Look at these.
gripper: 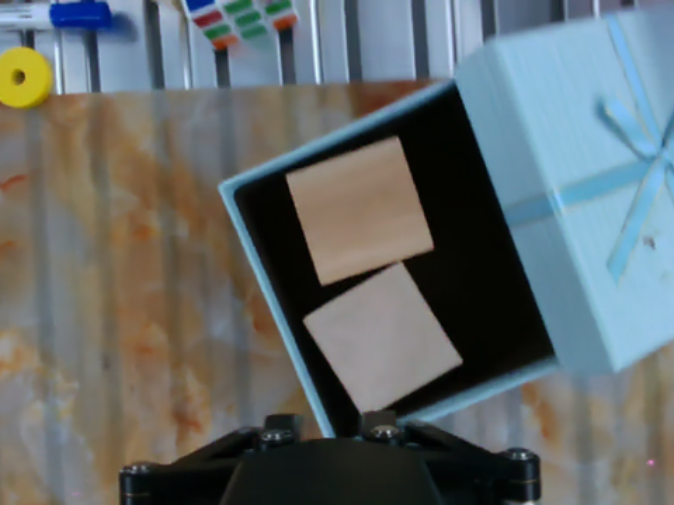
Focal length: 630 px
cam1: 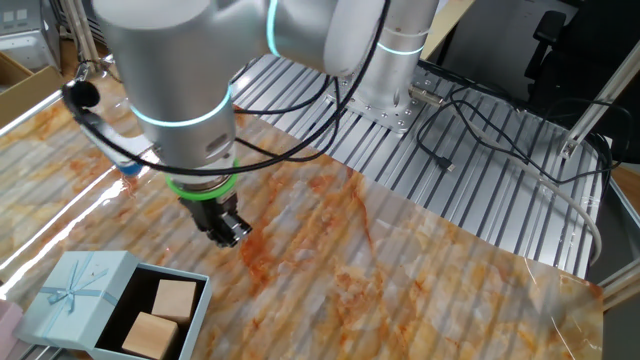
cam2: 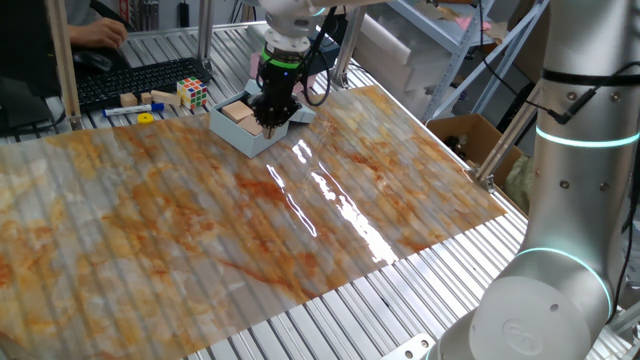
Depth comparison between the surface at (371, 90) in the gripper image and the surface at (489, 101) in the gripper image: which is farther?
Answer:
The surface at (371, 90) in the gripper image.
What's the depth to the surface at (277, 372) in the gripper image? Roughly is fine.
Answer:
38 cm.
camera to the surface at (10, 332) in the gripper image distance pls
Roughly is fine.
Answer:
39 cm.
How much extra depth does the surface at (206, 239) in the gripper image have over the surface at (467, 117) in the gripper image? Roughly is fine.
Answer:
8 cm.
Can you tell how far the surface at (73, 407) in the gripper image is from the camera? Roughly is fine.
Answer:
39 cm.
